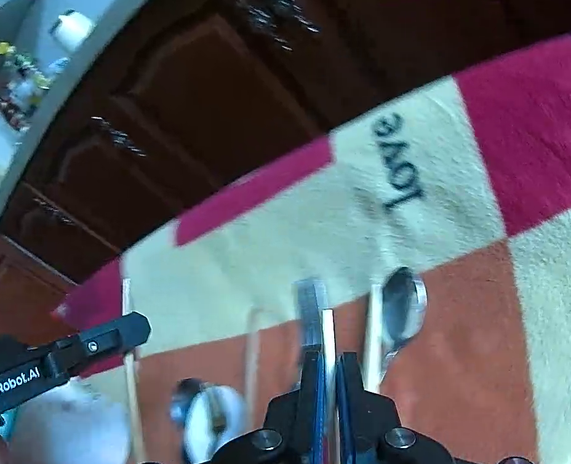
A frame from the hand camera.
[request] Need to know the nearer one: the spot at pixel <549, 213> or the spot at pixel <16, 271>.
[reply] The spot at pixel <549, 213>
[request] Need to know the nearer one: the spot at pixel <406, 124> or the spot at pixel <103, 215>.
[reply] The spot at pixel <406, 124>
[request] Need to know the nearer one: the spot at pixel <396, 316> or the spot at pixel <553, 2>.
[reply] The spot at pixel <396, 316>
[request] What is the distance between the camera and the spot at pixel <34, 138>? No need to be exact.
[reply] 739 millimetres
[request] Distance of the spot at pixel <103, 215> relative to the spot at pixel <553, 2>? No need to be exact.
[reply] 1109 millimetres
[request] What distance is there between the spot at pixel <549, 213> and the spot at pixel <16, 271>? No need to be exact.
[reply] 1455 millimetres
[request] The spot at pixel <396, 316> to the spot at pixel <34, 138>, how far? No need to be exact.
[reply] 897 millimetres
